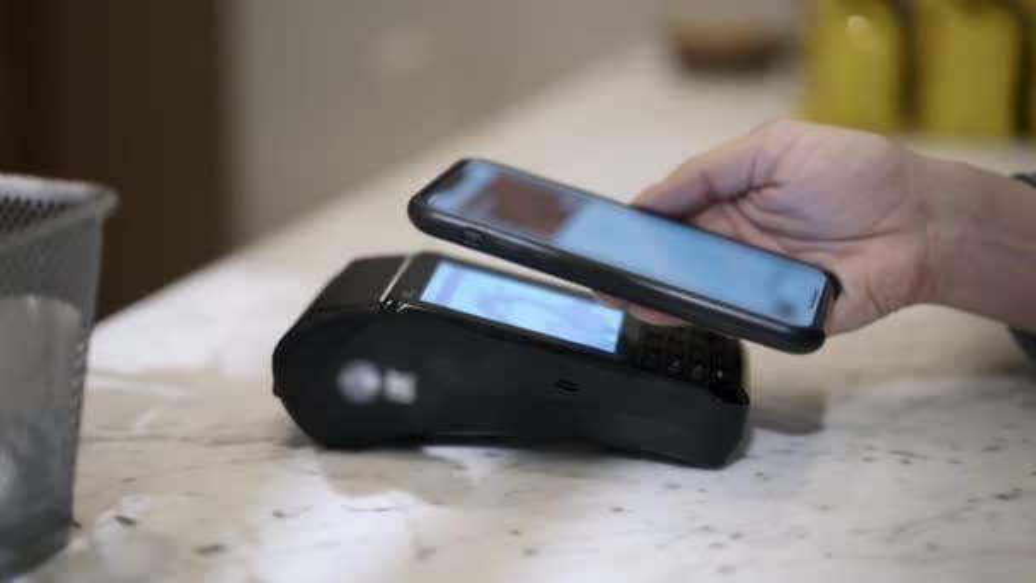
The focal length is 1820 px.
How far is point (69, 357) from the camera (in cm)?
56.1
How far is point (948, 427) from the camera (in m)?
0.66
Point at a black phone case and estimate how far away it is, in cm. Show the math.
Pixel: (619, 280)
Edge pixels: (408, 212), (820, 345)
Apparent size = √((820 - 408)² + (345 - 212)²) = 433 px
Real size ≈ 14.3 cm
Distance = focal length · real size / apparent size = 1820 · 14.3 / 433 = 60.1 cm
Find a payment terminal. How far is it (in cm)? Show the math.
Pixel: (501, 365)
Edge pixels: (280, 341), (747, 396)
Apparent size = √((747 - 280)² + (396 - 341)²) = 470 px
Real size ≈ 15.9 cm
Distance = focal length · real size / apparent size = 1820 · 15.9 / 470 = 61.6 cm
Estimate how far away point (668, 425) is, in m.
0.61
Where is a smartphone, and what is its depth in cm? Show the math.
Pixel: (629, 254)
Edge pixels: (421, 190), (823, 316)
Apparent size = √((823 - 421)² + (316 - 190)²) = 421 px
Real size ≈ 14.4 cm
Distance = focal length · real size / apparent size = 1820 · 14.4 / 421 = 62.3 cm
